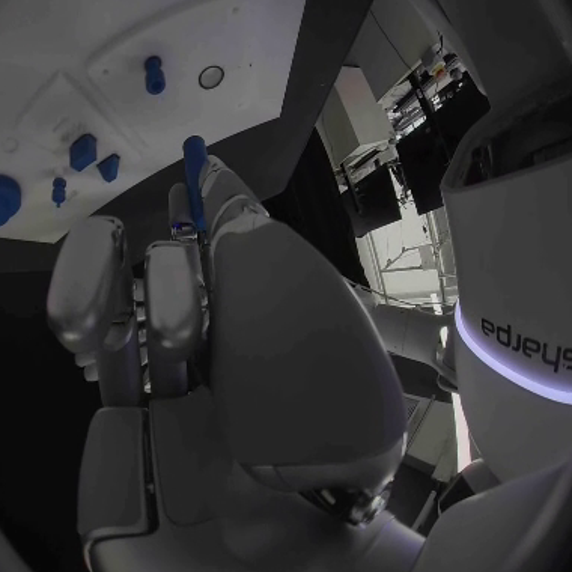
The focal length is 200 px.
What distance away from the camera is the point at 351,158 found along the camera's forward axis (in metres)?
1.510

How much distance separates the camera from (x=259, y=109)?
7.98 inches

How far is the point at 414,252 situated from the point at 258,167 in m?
3.883

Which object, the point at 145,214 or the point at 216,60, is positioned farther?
the point at 145,214

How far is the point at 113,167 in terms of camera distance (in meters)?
0.129

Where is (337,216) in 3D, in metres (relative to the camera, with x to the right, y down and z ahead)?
(0.401, -0.413, 1.487)

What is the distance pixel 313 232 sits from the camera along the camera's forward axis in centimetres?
142.5

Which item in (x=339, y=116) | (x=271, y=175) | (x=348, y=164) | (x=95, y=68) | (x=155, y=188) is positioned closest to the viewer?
(x=95, y=68)

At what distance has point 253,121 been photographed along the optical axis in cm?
22.0

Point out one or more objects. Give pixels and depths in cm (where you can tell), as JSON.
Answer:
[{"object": "short stud", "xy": [154, 76], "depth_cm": 7.9}, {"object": "slim blue peg", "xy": [196, 184]}]

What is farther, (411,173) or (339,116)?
(339,116)

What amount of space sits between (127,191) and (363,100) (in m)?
1.687

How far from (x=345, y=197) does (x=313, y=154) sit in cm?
44.2

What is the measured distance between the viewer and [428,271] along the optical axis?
3331 millimetres

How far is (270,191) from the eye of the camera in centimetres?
59.6

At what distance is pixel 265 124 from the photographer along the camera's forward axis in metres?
0.241

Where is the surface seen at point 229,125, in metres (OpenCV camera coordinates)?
(-0.063, -0.152, 0.203)

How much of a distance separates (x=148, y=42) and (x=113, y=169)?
107mm
